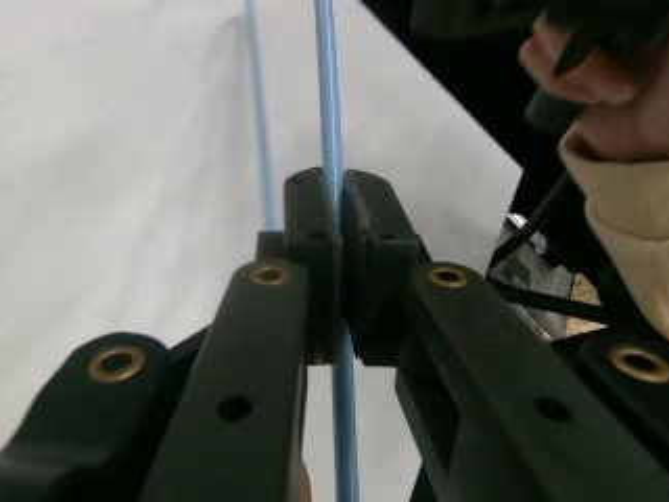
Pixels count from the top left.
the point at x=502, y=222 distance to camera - 0.390 meters
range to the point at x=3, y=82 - 0.200 meters
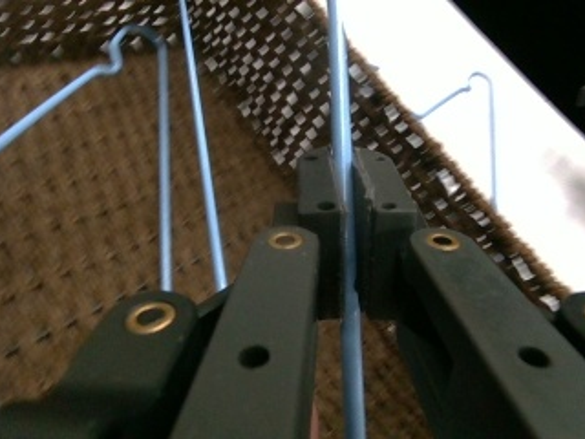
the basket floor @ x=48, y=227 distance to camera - 0.220 meters
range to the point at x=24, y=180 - 0.229 meters
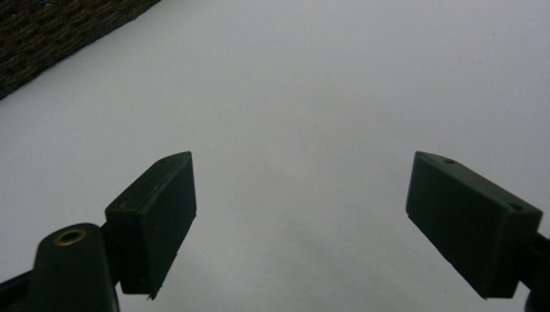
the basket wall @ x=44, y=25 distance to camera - 0.272 meters
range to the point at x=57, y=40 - 0.285 meters
